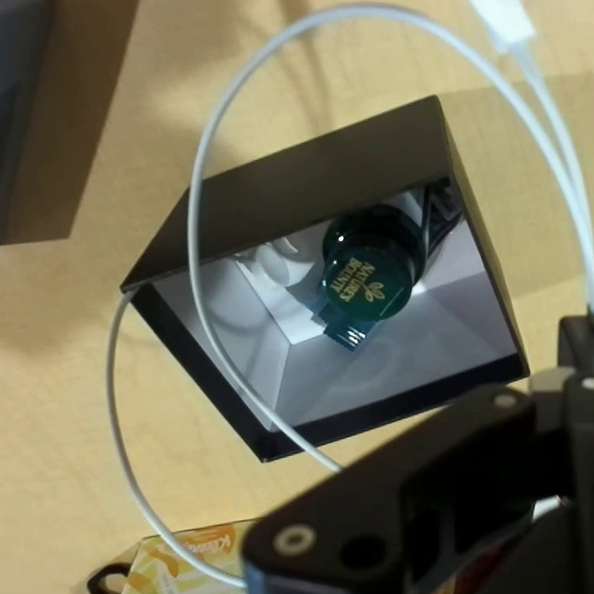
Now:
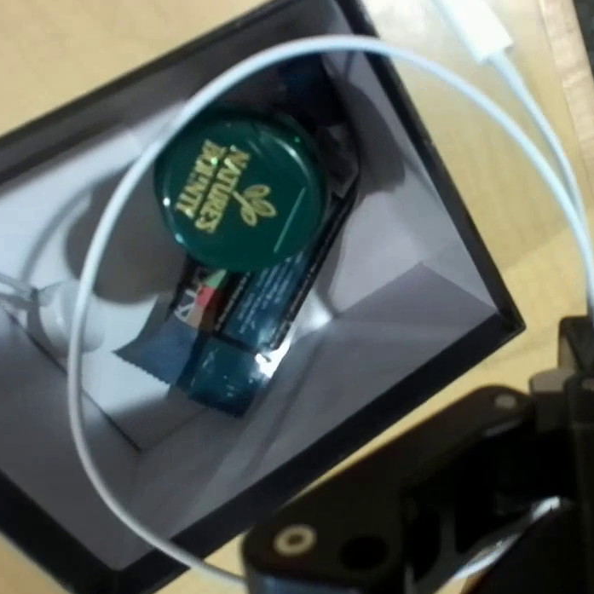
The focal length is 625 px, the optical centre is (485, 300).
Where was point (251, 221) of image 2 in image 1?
[369, 297]
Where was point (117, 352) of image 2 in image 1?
[287, 288]
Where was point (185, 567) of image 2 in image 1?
[302, 449]
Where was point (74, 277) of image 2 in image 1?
[269, 239]
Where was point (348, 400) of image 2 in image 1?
[413, 373]
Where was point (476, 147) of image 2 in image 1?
[559, 194]
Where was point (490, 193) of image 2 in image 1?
[562, 227]
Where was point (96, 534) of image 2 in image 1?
[262, 411]
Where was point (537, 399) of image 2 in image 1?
on the gripper
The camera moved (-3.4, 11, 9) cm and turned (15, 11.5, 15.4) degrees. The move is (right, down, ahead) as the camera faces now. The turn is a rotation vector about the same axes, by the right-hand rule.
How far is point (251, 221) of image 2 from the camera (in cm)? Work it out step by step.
In image 1: (369, 297)
Lens distortion: small
Corrected for the turn = (369, 297) rotated by (-15, -11.5, -15.4) degrees = (252, 521)
Parallax in y = 521 - 221 = 300 px
Pixels from centre = 521 - 300 = 221 px
Depth = (focal length × move down - pixels from centre × move ahead) / parallax = (625 × 11 - 221 × 9) / 300 = (6875 - 1989) / 300 = 4886 / 300 = 16.3 cm
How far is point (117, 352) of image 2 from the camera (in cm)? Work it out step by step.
In image 1: (287, 288)
Lens distortion: small
Corrected for the turn = (287, 288) rotated by (-15, -11.5, -15.4) degrees = (154, 540)
Parallax in y = 540 - 352 = 188 px
Pixels from centre = 540 - 300 = 240 px
Depth = (focal length × move down - pixels from centre × move ahead) / parallax = (625 × 11 - 240 × 9) / 188 = (6875 - 2160) / 188 = 4715 / 188 = 25.1 cm
